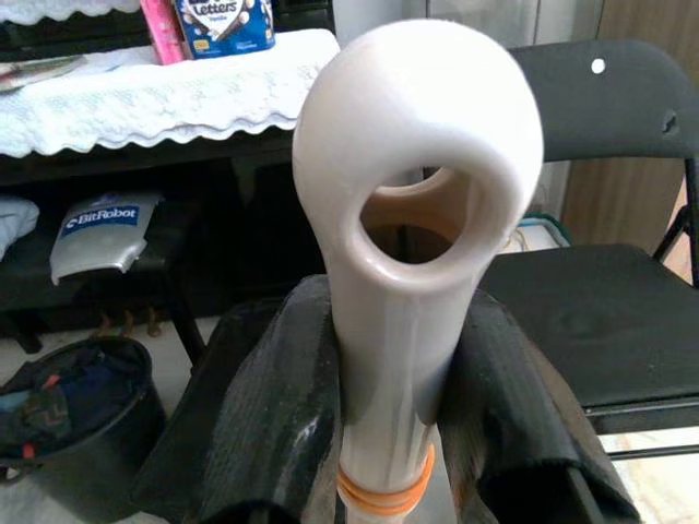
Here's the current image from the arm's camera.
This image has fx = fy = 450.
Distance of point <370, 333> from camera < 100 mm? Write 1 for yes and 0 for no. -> 1
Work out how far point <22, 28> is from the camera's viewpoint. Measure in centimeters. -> Point <22, 28> appears at a camera distance of 90.6 cm.
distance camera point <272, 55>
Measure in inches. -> The estimated depth of point <272, 55> from the camera is 29.3 in.
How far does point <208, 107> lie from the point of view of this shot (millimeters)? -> Point <208, 107> is at a depth of 724 mm.
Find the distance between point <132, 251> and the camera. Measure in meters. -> Along the camera's viewing axis, point <132, 251> is 0.814 m out.
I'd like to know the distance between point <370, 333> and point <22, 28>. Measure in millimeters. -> Point <370, 333> and point <22, 28> sit about 1192 mm from each other.
